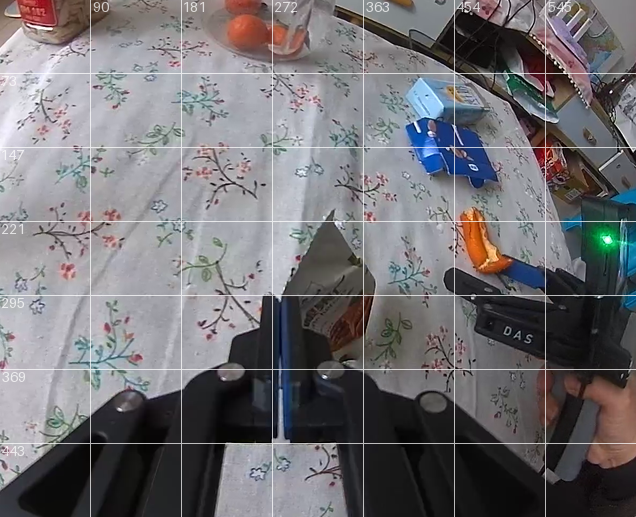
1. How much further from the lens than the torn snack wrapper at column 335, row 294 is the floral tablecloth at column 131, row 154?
3.3 centimetres
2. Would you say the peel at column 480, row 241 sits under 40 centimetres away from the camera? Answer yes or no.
Yes
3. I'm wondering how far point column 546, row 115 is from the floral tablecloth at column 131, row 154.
118.6 centimetres
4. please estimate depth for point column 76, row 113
18.3 centimetres
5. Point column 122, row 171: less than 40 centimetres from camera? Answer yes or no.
Yes
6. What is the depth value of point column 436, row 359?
22.9 centimetres
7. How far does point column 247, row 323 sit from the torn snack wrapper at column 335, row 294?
5.7 centimetres
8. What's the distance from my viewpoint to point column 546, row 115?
83.9 centimetres
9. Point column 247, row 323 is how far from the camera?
18.2 centimetres
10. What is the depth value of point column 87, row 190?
17.0 centimetres
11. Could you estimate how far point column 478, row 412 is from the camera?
22.5 centimetres
